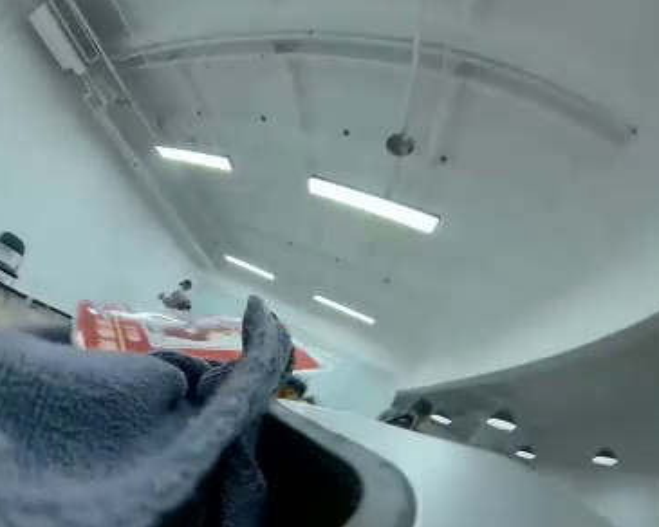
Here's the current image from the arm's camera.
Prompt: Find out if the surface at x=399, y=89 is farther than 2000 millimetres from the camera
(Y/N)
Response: Y.

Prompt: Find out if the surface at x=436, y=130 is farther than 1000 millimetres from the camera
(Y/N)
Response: Y.

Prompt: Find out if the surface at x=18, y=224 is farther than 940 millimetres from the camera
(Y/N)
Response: Y.

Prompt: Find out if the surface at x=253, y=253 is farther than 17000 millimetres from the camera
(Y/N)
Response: N.

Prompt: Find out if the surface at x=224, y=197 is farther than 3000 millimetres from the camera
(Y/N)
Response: Y.

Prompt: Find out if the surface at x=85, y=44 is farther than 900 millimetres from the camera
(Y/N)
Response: Y.

